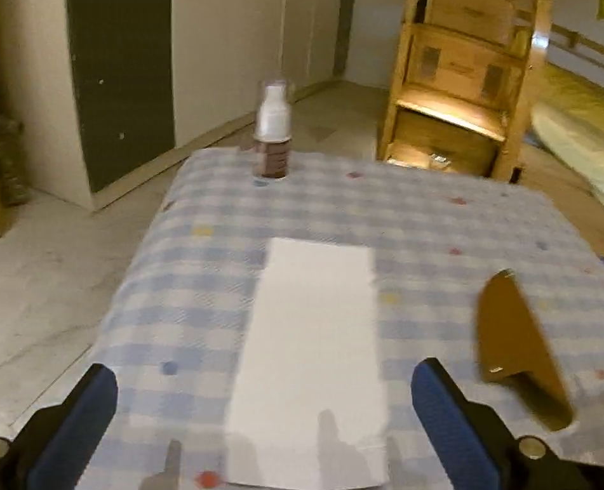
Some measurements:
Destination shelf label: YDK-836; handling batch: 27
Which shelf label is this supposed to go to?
It should go to the shelf labelled YDK-836.
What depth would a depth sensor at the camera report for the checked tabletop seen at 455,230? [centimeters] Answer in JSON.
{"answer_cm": 33.7}
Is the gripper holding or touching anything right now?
No, its fingers are open and nothing is between their tips.
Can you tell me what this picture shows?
A robot gripper's open fingers reach over a table with a checked cloth, on which there are a flat rectangular item, a small bottle and a folded-looking object, with wooden furniture behind.
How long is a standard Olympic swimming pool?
A standard Olympic swimming pool is 50 metres long.
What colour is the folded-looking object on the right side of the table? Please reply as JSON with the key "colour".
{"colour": "brown"}
